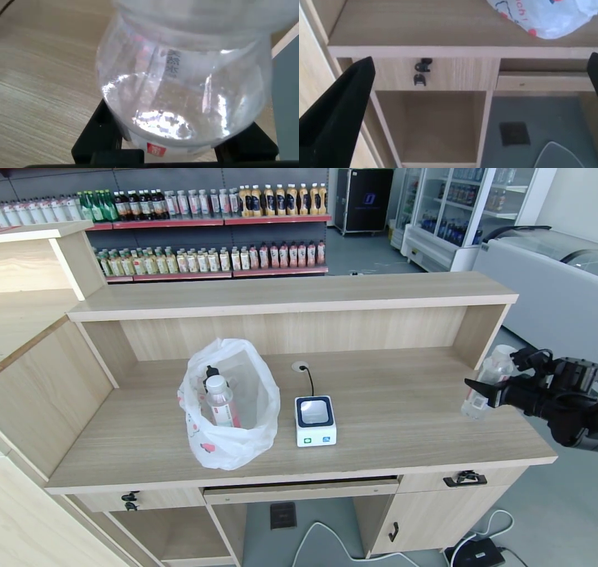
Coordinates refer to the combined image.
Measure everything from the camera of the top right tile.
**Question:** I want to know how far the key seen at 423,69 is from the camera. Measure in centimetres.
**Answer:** 49.4

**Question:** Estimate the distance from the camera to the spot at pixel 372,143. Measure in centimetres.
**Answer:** 73.1

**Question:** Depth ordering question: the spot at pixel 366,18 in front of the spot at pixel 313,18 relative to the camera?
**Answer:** no

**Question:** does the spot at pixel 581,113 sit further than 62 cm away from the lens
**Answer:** yes

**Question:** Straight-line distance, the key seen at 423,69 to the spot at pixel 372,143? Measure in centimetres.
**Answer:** 34.0

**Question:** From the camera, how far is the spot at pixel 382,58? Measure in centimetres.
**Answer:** 48.9

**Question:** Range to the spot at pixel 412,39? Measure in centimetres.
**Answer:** 46.7

